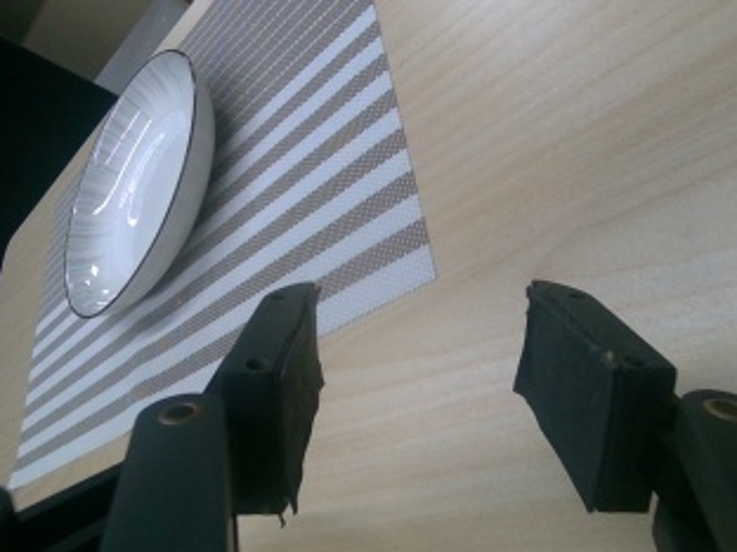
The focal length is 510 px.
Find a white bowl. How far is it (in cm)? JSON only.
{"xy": [145, 180], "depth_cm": 37.6}
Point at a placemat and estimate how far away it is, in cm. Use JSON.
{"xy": [310, 218], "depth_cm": 23.8}
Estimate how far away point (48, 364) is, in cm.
44.1
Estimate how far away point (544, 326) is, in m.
0.091
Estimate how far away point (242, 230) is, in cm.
27.7
